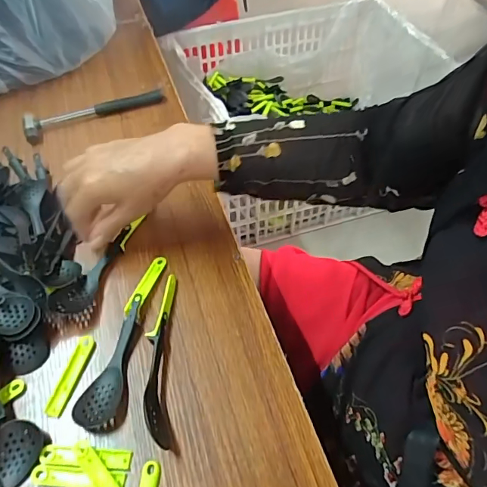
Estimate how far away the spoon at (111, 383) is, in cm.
42.7
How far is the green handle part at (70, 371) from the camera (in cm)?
40.5
